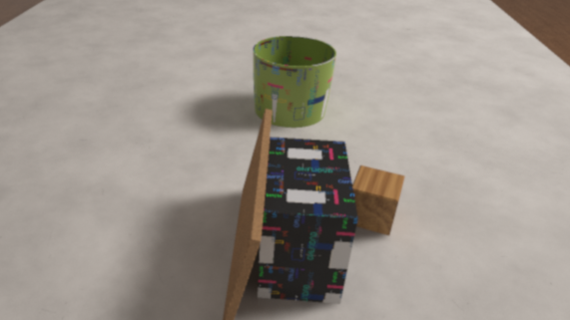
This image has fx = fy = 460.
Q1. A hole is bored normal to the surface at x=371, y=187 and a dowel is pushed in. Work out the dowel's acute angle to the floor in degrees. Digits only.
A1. 89

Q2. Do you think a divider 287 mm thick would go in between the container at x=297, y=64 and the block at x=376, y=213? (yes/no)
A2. no

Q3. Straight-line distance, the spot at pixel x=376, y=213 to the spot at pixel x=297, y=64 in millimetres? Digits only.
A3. 265

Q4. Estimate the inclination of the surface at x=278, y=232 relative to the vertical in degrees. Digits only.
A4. 0

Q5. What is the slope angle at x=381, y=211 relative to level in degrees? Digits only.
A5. 90

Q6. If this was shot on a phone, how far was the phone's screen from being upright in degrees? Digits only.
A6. 34

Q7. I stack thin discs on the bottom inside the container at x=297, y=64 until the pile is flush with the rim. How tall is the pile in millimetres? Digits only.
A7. 75

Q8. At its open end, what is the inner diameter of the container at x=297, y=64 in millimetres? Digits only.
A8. 92

